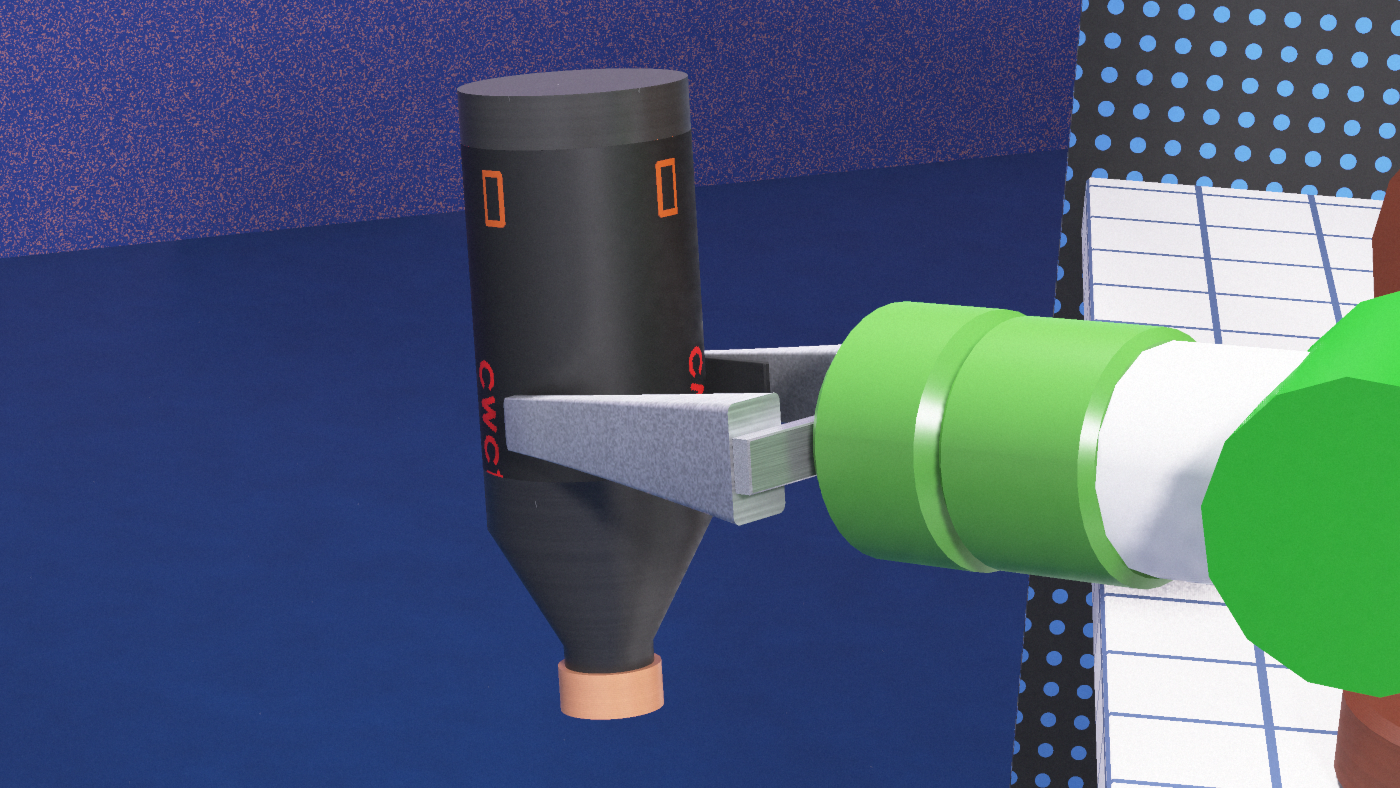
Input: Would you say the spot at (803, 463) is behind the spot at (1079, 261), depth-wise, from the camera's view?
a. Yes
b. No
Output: b
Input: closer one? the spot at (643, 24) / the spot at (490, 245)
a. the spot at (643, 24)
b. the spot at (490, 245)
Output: b
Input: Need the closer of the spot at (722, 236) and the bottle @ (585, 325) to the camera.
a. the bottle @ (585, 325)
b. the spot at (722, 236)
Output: a
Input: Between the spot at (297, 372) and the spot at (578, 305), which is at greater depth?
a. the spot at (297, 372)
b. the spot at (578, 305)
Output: a
